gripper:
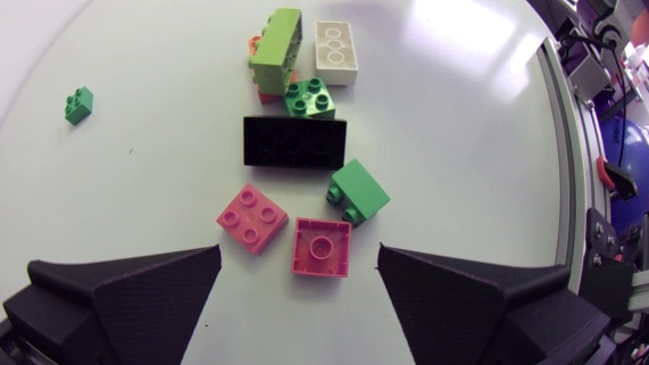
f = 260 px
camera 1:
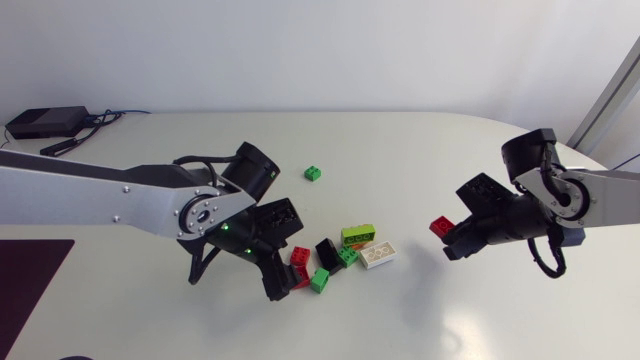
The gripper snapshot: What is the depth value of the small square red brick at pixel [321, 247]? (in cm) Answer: 14.4 cm
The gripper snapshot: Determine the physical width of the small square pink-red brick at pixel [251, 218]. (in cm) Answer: 3.4 cm
